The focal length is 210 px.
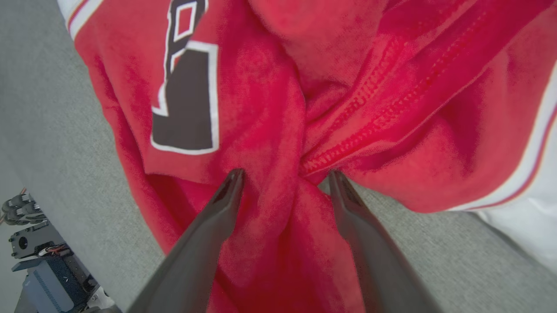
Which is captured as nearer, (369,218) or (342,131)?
(369,218)

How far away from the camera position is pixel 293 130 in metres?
0.09

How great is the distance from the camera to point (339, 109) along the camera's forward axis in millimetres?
95

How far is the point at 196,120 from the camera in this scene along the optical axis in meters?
0.09

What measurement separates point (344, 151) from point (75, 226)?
199 mm

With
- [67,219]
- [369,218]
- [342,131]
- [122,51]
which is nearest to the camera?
[369,218]

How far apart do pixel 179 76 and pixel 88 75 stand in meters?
0.12

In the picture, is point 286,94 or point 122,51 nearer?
point 286,94

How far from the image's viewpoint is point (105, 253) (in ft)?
0.48

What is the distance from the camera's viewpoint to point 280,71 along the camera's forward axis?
0.298 feet

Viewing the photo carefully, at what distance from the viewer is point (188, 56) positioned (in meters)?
0.08

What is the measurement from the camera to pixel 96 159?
0.15 m

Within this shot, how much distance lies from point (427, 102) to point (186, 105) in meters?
0.10

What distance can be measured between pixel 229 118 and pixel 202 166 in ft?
0.10

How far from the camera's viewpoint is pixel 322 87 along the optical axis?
0.10 metres

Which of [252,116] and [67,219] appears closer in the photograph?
[252,116]

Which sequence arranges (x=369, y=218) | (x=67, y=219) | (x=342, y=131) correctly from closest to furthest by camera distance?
(x=369, y=218) < (x=342, y=131) < (x=67, y=219)

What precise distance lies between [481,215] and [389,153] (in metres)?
0.06

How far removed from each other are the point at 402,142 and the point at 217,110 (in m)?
0.08

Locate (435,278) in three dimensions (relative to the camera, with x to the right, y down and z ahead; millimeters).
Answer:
(85, 67, 112)

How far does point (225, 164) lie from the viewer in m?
0.11

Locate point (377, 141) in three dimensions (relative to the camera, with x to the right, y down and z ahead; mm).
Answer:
(45, -6, 95)

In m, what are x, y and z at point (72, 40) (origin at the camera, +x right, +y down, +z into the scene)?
(-0.158, -0.089, 0.155)
